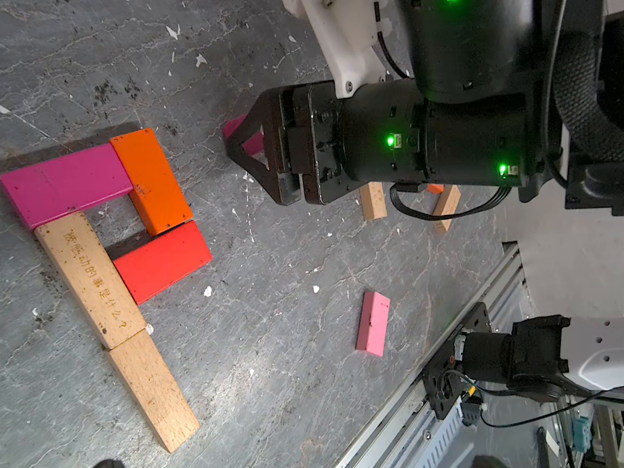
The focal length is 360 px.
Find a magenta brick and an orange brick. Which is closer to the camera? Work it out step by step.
Magenta brick: pixel (53, 189), depth ≈ 19.6 cm
Orange brick: pixel (156, 193), depth ≈ 23.3 cm
Compare the depths: 19.6 < 23.3
Answer: magenta brick
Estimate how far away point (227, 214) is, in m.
0.285
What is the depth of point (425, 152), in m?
0.197
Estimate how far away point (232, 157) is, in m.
0.279
